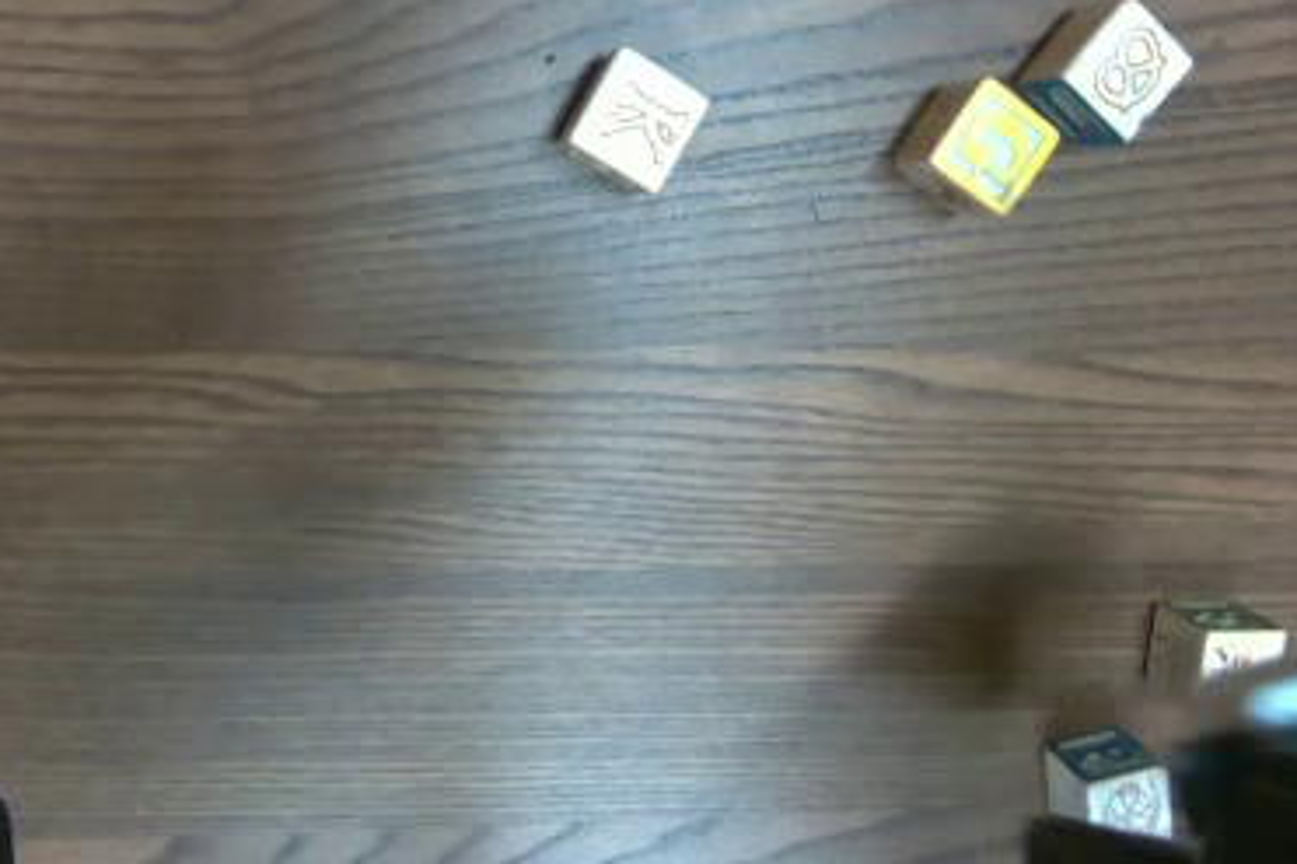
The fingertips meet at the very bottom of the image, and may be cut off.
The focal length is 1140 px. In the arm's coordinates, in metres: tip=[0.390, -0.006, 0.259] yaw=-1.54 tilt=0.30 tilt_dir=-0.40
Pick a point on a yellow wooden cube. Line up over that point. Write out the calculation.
Yellow wooden cube: pixel (977, 148)
Going straight down, the gripper lands at: (476, 383)
Error right in the image ≈ 0.143 m
Error up in the image ≈ 0.073 m
Image right, in the arm's axes = (cos(yaw), sin(yaw)) = (cos(-1.54), sin(-1.54)) = (0.031, -1.000)
Image up, in the arm's axes = (-sin(yaw), cos(yaw)) = (1.000, 0.031)
Move = error right · image right + error up · image up = 0.143 · (0.031, -1.000) + 0.073 · (1.000, 0.031) = (0.077, -0.141) m
Goal = tip + move = (0.390, -0.006) + (0.077, -0.141) = (0.467, -0.147) m
Length of the move = √(0.077² + (-0.141)²) = 0.161 m
Lined up to begin with (within 0.02 m)? 0.161 ≥ 0.02, so no
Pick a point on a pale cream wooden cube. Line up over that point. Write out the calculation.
Pale cream wooden cube: pixel (634, 127)
Going straight down, the gripper lands at: (476, 383)
Error right in the image ≈ 0.043 m
Error up in the image ≈ 0.077 m
Image right, in the arm's axes = (cos(yaw), sin(yaw)) = (cos(-1.54), sin(-1.54)) = (0.031, -1.000)
Image up, in the arm's axes = (-sin(yaw), cos(yaw)) = (1.000, 0.031)
Move = error right · image right + error up · image up = 0.043 · (0.031, -1.000) + 0.077 · (1.000, 0.031) = (0.078, -0.041) m
Goal = tip + move = (0.390, -0.006) + (0.078, -0.041) = (0.468, -0.047) m
Length of the move = √(0.078² + (-0.041)²) = 0.088 m
Lined up to begin with (within 0.02 m)? 0.088 ≥ 0.02, so no
